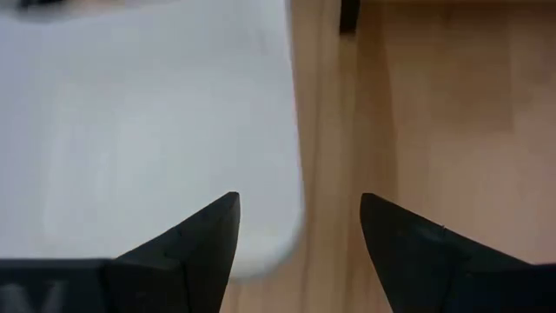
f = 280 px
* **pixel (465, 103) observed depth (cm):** 16.9
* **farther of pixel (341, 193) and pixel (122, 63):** pixel (122, 63)
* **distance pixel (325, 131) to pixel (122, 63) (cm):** 16.2
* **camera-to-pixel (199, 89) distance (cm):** 19.7
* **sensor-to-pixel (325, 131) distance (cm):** 17.8
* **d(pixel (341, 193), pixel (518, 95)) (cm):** 12.0
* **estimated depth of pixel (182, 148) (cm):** 18.9
